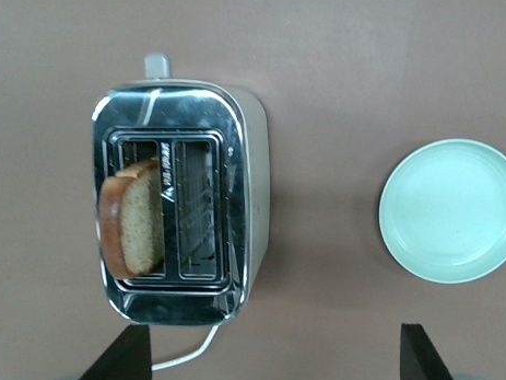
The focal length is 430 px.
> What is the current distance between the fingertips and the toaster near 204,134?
Around 26.7 centimetres to the toaster near 204,134.
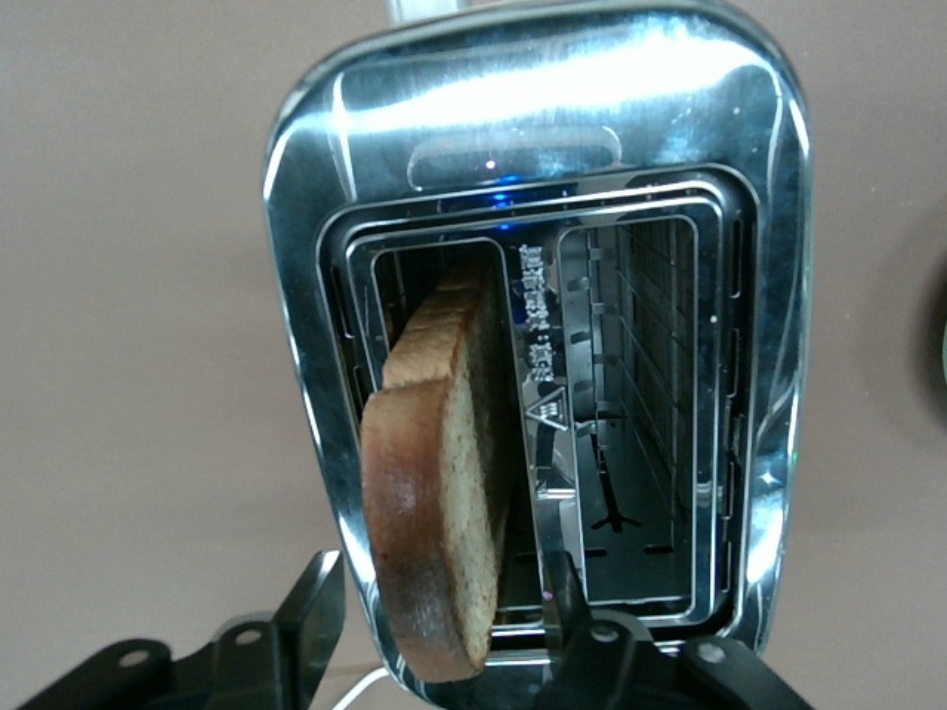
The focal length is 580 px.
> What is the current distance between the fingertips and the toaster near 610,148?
Around 12.5 centimetres to the toaster near 610,148.
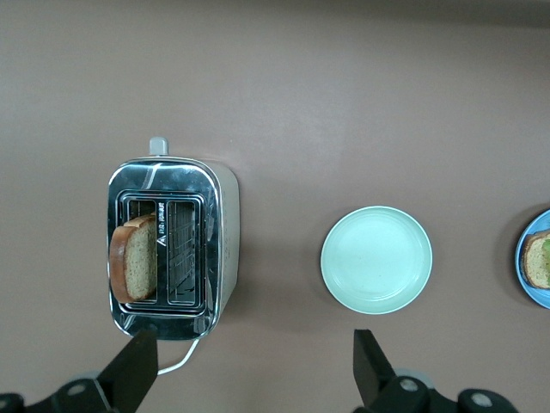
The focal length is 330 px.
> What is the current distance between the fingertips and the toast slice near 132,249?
Around 29.8 centimetres to the toast slice near 132,249.
